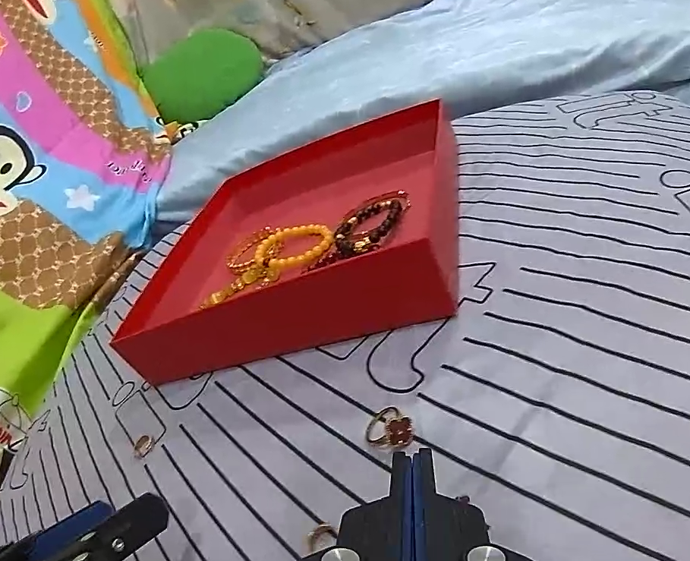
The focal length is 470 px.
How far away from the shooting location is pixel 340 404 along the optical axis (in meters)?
0.23

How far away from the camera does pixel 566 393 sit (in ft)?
0.57

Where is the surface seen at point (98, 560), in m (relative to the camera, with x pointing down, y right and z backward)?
(0.095, -0.095, -0.132)

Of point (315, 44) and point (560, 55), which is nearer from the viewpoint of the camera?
point (560, 55)

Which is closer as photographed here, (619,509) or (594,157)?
(619,509)

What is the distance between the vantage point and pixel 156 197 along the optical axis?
702 millimetres

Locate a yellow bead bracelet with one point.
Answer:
(293, 244)

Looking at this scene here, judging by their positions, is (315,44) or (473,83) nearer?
(473,83)

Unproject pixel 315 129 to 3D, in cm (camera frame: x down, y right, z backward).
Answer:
(-19.7, -4.2, -59.1)

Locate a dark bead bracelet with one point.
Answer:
(369, 221)

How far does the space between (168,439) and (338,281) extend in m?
0.16

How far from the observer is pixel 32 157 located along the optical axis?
66.6 centimetres

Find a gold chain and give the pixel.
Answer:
(247,255)

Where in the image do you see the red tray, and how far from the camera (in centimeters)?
(289, 327), 26.4 centimeters

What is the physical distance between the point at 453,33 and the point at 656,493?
0.83m

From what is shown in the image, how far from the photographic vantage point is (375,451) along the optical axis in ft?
0.65

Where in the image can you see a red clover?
(392, 431)

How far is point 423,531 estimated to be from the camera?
0.09 m

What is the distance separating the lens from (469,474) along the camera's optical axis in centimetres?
16.8

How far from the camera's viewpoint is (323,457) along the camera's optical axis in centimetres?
21.0

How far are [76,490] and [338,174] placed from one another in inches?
14.35

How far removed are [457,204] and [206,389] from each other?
209 mm
